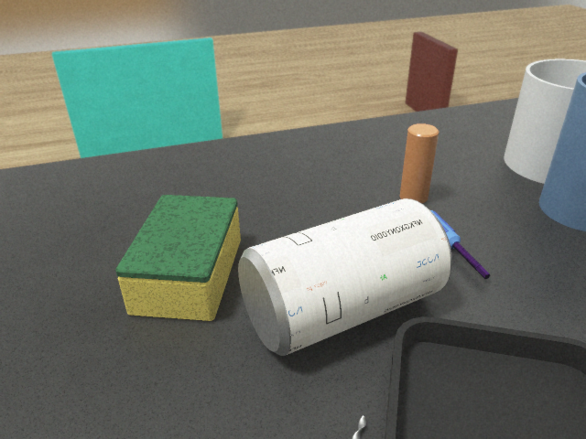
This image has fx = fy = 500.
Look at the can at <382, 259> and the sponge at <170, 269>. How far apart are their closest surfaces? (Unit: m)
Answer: 0.016 meters
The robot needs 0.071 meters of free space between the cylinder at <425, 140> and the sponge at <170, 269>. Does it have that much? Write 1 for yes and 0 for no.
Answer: 1
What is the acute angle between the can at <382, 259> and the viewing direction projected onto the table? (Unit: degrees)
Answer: 63°
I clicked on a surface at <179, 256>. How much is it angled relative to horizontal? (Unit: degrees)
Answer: 0°
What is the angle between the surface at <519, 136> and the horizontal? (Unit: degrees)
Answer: 90°
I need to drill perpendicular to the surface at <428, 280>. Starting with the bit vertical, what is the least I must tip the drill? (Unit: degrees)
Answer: 87°
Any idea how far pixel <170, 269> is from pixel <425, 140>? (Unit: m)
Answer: 0.227 meters
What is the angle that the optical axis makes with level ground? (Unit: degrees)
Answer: 34°
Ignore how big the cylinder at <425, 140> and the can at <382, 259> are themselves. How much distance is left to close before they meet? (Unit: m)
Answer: 0.081 meters
